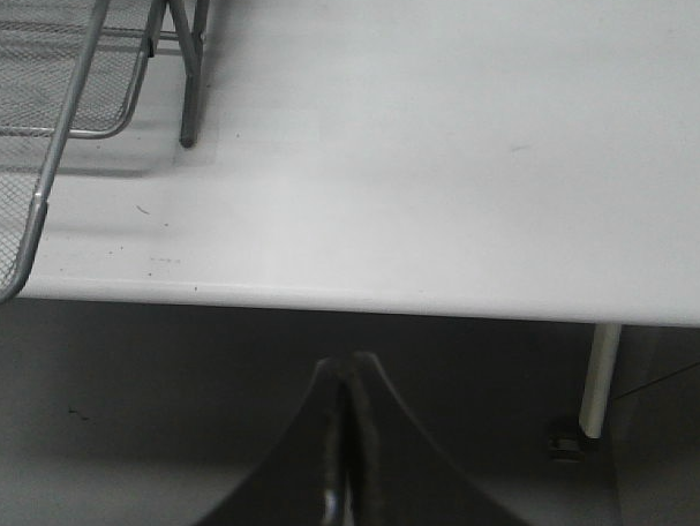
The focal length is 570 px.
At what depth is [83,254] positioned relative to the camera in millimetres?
379

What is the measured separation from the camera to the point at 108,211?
15.44 inches

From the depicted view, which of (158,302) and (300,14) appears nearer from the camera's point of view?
(158,302)

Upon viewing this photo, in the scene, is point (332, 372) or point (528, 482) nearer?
point (332, 372)

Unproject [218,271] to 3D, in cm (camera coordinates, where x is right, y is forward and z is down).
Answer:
(-8.7, 37.6, 0.6)

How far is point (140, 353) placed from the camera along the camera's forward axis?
1.12m

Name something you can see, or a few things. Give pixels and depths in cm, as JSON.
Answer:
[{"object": "table leg", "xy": [599, 382], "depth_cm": 98.1}]

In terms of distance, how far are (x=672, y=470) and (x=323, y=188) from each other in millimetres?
703

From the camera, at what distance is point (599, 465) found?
1052 millimetres

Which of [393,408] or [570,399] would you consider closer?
[393,408]

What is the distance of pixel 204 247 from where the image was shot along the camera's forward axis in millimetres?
383

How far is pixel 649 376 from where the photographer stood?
2.810 feet

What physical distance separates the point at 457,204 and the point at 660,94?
0.624ft

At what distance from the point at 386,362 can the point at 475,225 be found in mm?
760

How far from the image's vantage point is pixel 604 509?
40.22 inches

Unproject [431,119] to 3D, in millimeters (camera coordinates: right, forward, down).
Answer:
(62, 428, -109)

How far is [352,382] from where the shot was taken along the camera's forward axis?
99 mm

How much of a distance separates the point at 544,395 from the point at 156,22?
976 mm
